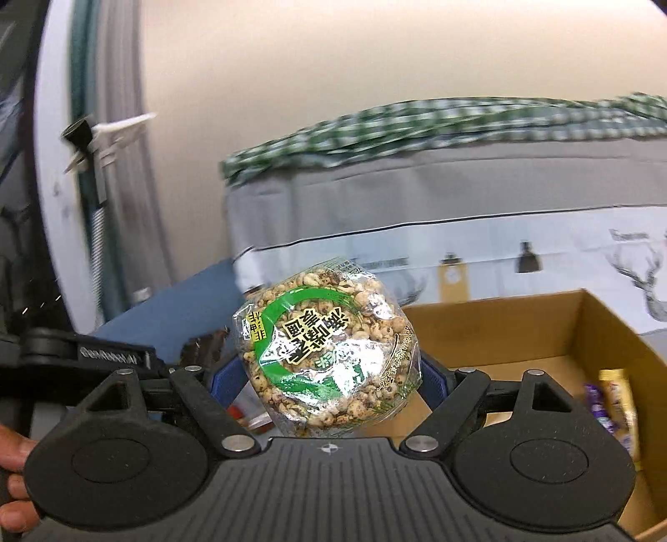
what depth is the point at column 367, row 232 at
Answer in cm.
65.4 cm
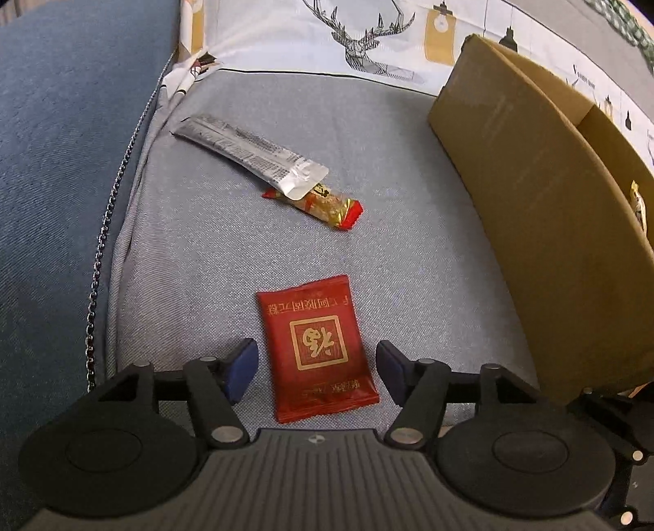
what depth is the point at column 86, row 369 at
Answer in cm.
10.6 cm
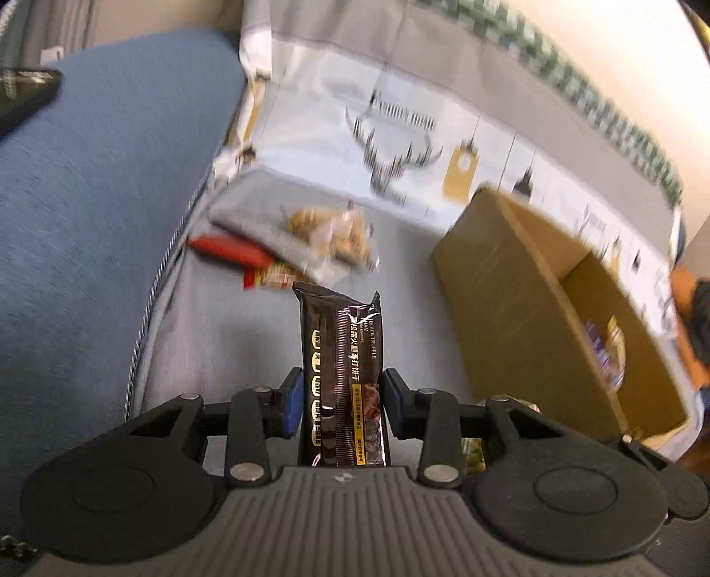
what depth is the point at column 313, row 263 at
Answer in cm.
29.4 cm
